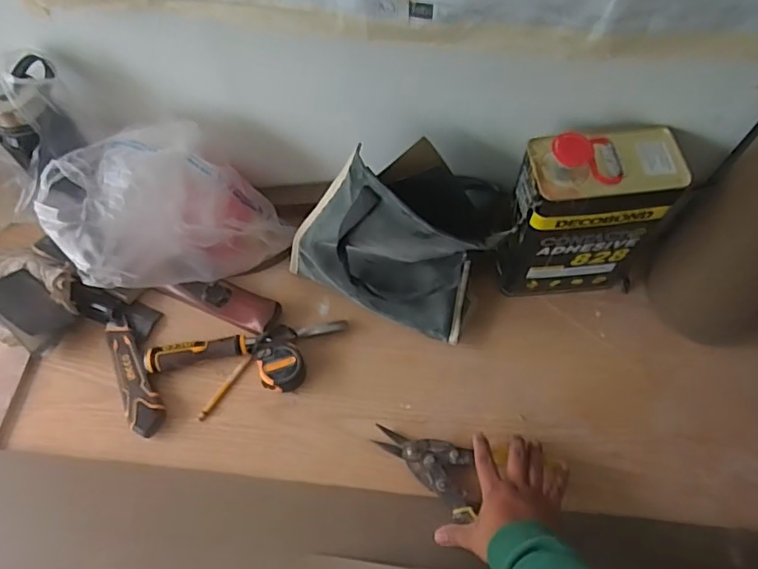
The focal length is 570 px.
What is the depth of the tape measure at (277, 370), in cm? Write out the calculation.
Edge pixels: (257, 367), (305, 367)
Actual span ≈ 6.5 cm
Span in the image = 305 - 257 = 48 px
Distance from the camera = focal length × actual span / span in the image = 570 × 6.5 / 48 = 77.2 cm
